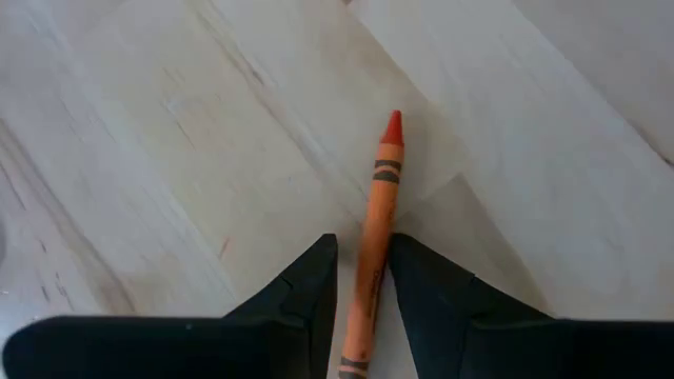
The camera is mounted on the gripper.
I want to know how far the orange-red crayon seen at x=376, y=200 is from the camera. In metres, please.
0.099 metres
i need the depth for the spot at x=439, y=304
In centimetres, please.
6.9 centimetres
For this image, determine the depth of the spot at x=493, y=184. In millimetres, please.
103 millimetres
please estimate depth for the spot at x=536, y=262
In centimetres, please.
10.0 centimetres
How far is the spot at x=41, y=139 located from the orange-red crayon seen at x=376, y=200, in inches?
4.6 inches
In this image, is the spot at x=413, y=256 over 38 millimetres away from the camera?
yes
